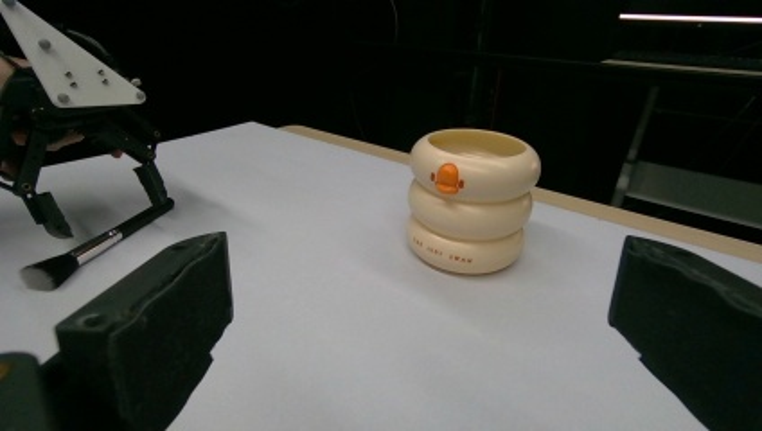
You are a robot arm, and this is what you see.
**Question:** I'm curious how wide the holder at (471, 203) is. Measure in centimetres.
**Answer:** 9.4

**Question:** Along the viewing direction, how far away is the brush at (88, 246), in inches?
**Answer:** 12.7

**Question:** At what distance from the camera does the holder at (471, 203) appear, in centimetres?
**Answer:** 28.5

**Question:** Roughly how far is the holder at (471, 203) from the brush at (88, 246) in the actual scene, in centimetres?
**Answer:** 31.3

